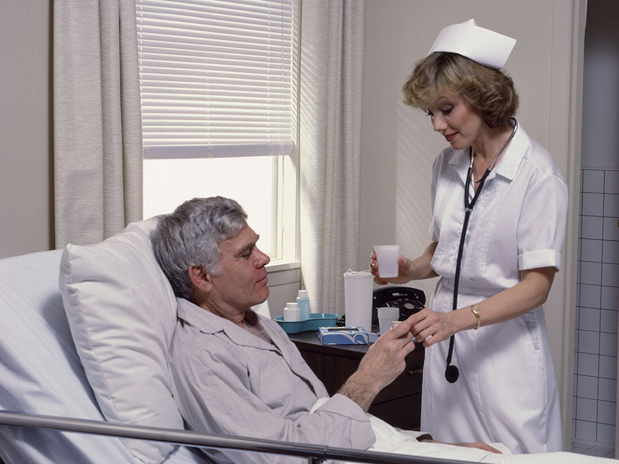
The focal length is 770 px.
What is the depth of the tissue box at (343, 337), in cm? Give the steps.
Edge pixels: (318, 336), (368, 336)
True span parallel to the image plane ≈ 16.9 cm
Span in the image = 368 - 318 = 50 px
Distance from the camera = focal length × true span / span in the image = 770 × 16.9 / 50 = 260.3 cm
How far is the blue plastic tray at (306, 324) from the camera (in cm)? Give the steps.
Edge pixels: (275, 321), (339, 315)
True span parallel to the image plane ≈ 23.3 cm
Span in the image = √((339 - 275)² + (321 - 315)²) = 64 px
Distance from the camera = focal length × true span / span in the image = 770 × 23.3 / 64 = 280.3 cm
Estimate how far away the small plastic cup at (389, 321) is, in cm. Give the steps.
Edge pixels: (382, 307), (382, 334)
True span parallel to the image plane ≈ 9.7 cm
Span in the image = 334 - 307 = 27 px
Distance from the camera = focal length × true span / span in the image = 770 × 9.7 / 27 = 276.6 cm
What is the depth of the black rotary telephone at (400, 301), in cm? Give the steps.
Edge pixels: (372, 306), (424, 306)
True span parallel to the image plane ≈ 19.7 cm
Span in the image = 424 - 372 = 52 px
Distance from the camera = focal length × true span / span in the image = 770 × 19.7 / 52 = 291.7 cm
